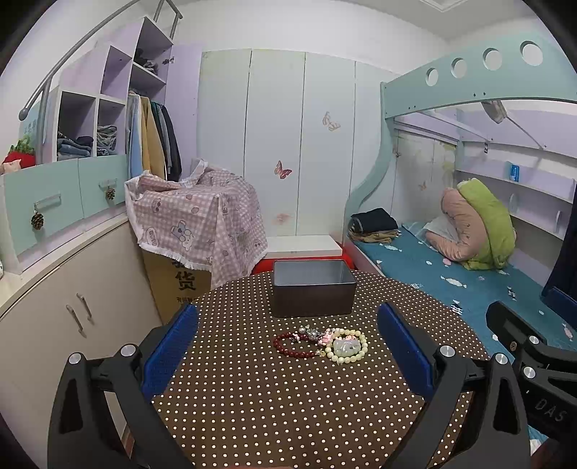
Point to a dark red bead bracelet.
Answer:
(289,346)

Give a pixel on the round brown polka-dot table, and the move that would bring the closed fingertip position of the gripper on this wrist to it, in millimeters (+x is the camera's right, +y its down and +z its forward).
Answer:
(289, 404), offset (0, 162, 87)

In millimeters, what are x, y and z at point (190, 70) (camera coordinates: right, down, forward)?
(-699, -1220, 1123)

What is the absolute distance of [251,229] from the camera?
1.31 metres

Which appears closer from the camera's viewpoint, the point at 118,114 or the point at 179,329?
the point at 179,329

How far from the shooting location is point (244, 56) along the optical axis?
120.1 cm

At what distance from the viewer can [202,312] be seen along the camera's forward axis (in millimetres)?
381

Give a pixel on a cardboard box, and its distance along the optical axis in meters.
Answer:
(162, 281), 0.966 meters

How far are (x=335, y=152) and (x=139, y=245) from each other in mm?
1423

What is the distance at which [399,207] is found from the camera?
5.771 feet

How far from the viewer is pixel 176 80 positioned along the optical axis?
1120mm

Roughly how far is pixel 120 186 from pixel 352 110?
1.60 metres

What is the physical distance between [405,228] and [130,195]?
201.4 centimetres

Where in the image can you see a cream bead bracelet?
(361,355)

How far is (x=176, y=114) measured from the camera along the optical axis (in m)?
1.23

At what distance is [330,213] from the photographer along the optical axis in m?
1.72

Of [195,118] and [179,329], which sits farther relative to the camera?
[195,118]

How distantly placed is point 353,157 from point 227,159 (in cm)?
94.6

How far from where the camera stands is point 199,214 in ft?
2.73

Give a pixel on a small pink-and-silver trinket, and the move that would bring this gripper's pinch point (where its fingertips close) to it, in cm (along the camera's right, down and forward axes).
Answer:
(326, 338), offset (5.7, 11.2, 18.1)

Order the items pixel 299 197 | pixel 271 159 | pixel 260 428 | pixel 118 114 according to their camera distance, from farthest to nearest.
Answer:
pixel 299 197
pixel 271 159
pixel 118 114
pixel 260 428

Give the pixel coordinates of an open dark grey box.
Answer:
(313,289)

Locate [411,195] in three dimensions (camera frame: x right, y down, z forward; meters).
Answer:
(1.077, -0.409, 1.728)
